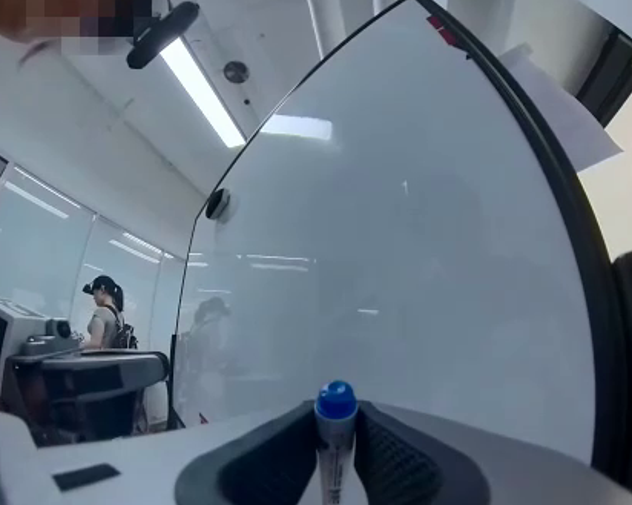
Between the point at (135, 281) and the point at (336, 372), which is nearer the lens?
The point at (336, 372).
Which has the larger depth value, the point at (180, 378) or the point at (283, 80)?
The point at (283, 80).
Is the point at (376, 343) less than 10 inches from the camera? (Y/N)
Y.
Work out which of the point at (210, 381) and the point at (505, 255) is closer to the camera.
The point at (505, 255).
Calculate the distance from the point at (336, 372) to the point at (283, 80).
98.9 inches.
